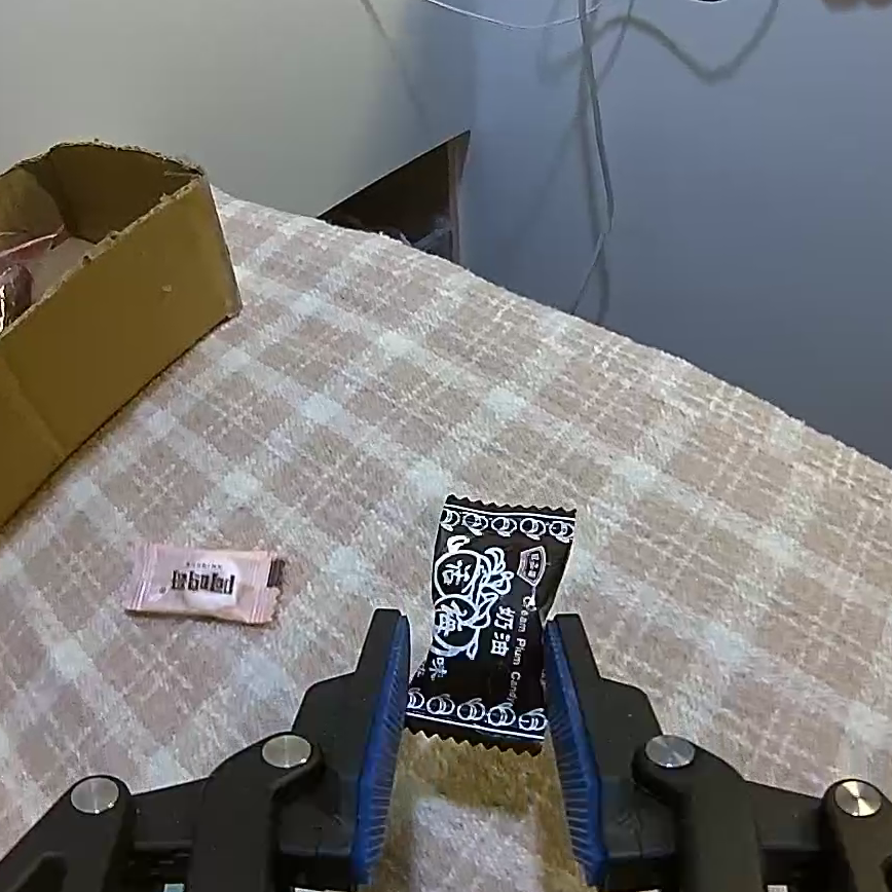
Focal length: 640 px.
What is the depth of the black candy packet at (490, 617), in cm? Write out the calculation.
Actual size ≈ 4.9 cm
Opposite edges: (474, 744), (506, 505)
Apparent size = √((506 − 474)² + (744 − 505)²) = 241 px
Depth = focal length × actual size ÷ apparent size = 640 × 4.9 ÷ 241 = 13.0 cm
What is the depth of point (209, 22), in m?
0.333
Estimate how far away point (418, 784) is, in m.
0.136
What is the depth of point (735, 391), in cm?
21.3
